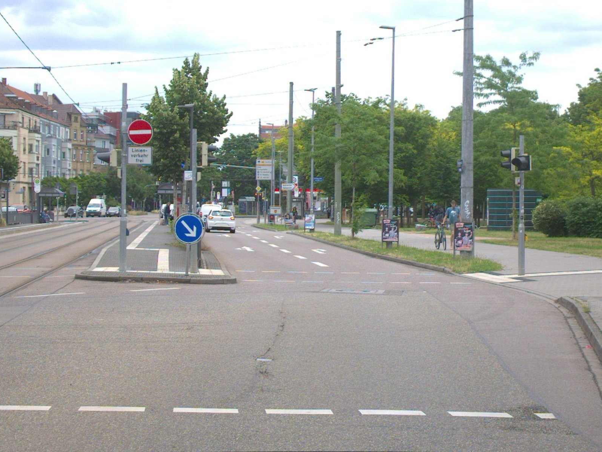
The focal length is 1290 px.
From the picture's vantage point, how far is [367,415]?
9.90 m

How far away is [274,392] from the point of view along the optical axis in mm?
11027

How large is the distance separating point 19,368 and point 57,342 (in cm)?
226

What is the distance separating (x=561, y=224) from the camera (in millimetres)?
66608

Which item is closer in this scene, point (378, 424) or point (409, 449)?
point (409, 449)

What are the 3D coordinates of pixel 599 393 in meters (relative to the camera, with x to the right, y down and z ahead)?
(2.69, 1.50, 11.60)

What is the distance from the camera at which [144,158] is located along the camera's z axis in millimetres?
31069

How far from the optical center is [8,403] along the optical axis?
10.1 meters

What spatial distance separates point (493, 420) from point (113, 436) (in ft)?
9.83

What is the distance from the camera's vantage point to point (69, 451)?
8.12 m

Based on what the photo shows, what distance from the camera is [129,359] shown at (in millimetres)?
13194

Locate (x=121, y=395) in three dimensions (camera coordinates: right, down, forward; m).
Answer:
(-1.48, 1.39, 10.67)

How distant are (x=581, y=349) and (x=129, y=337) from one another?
538 cm

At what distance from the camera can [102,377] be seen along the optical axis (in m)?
11.7

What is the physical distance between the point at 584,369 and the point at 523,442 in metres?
4.66

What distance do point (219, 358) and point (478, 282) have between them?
17.7 meters

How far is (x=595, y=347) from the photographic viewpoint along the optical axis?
1564cm

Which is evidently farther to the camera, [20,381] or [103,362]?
[103,362]

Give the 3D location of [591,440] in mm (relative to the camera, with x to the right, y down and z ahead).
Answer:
(2057, 1508, 9118)

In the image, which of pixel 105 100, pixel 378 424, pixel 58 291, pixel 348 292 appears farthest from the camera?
pixel 105 100

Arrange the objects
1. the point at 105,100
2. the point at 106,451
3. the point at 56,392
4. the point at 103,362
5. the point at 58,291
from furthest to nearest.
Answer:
1. the point at 105,100
2. the point at 58,291
3. the point at 103,362
4. the point at 56,392
5. the point at 106,451

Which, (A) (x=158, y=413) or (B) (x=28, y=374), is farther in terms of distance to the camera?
(B) (x=28, y=374)

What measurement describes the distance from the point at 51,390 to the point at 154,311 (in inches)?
341
